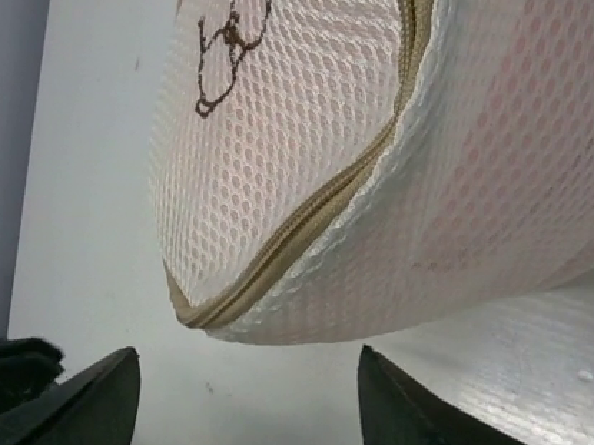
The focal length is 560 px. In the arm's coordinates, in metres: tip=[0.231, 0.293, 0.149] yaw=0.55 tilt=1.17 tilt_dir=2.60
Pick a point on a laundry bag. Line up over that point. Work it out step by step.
Laundry bag: pixel (402, 140)
Where the gripper would land: (497, 355)
Gap right in the image ≈ 0.060 m, after correcting for the viewing angle (in raw pixels, the point is left of the landing spot)
Gap up in the image ≈ 0.042 m
Image right, in the arm's axes = (cos(yaw), sin(yaw)) = (cos(0.55), sin(0.55)) = (0.853, 0.523)
Image up, in the arm's axes = (-sin(yaw), cos(yaw)) = (-0.523, 0.853)
Move = gap right × image right + gap up × image up = 0.060 × (0.853, 0.523) + 0.042 × (-0.523, 0.853) = (0.029, 0.067) m
Goal = tip + move = (0.231, 0.293) + (0.029, 0.067) = (0.260, 0.360) m
Length of the move = √(0.029² + 0.067²) = 0.073 m
Already lined up (within 0.02 m)? 0.073 ≥ 0.02, so no
